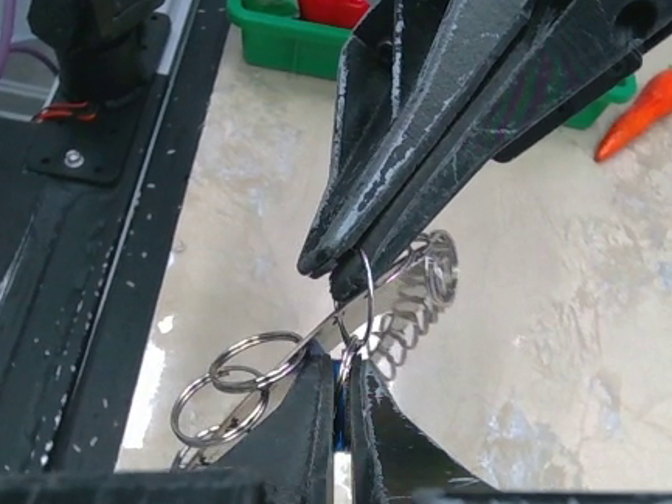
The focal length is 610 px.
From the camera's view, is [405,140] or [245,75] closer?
[405,140]

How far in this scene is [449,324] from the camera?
0.468 m

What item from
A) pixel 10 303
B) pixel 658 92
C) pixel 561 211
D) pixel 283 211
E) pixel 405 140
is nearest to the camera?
pixel 405 140

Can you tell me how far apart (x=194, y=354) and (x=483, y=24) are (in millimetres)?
351

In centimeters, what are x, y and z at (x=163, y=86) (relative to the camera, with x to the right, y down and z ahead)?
(-15.2, -14.6, 55.2)

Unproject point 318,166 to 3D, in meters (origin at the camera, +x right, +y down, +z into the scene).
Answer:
(-0.015, -0.072, 0.531)

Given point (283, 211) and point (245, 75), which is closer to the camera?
point (283, 211)

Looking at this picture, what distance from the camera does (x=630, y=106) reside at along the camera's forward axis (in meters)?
0.608

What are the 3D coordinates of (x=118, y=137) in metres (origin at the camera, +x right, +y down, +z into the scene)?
(-0.176, -0.092, 0.504)

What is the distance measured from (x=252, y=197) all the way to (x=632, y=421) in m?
0.344

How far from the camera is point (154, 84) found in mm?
548

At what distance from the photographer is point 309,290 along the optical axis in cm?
46.6

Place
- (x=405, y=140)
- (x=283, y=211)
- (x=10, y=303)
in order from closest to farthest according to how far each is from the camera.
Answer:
(x=405, y=140)
(x=10, y=303)
(x=283, y=211)

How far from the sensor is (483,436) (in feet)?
1.392

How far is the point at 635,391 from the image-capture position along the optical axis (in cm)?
46.2

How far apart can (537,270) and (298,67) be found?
0.283m

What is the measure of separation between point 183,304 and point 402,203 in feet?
1.141

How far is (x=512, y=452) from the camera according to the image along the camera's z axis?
1.382 feet

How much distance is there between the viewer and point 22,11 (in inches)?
20.80

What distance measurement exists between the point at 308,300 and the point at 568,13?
1.171ft

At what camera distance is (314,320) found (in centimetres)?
45.3

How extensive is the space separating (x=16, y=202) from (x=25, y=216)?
1.5 centimetres

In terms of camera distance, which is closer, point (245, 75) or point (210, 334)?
point (210, 334)
